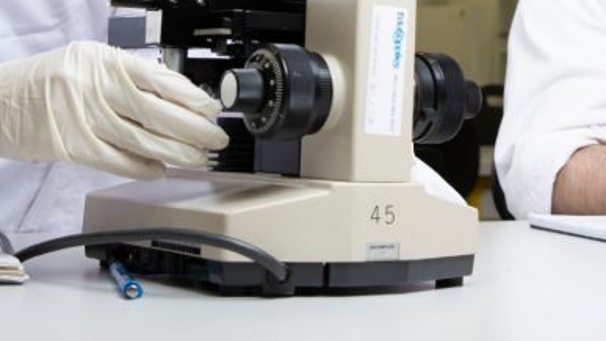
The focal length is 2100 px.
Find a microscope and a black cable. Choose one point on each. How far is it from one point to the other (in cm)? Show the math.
Microscope: pixel (290, 63), depth: about 148.1 cm
Black cable: pixel (160, 235), depth: about 150.5 cm
Offset across the image: about 15.7 cm
Depth offset = 150.5 - 148.1 = 2.4 cm
Straight-line distance = sqrt(offset across the image^2 + depth offset^2) = sqrt(15.7^2 + 2.4^2) = 15.9 cm
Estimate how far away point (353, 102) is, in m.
1.509
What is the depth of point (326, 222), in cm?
149.6
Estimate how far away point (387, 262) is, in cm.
151.4
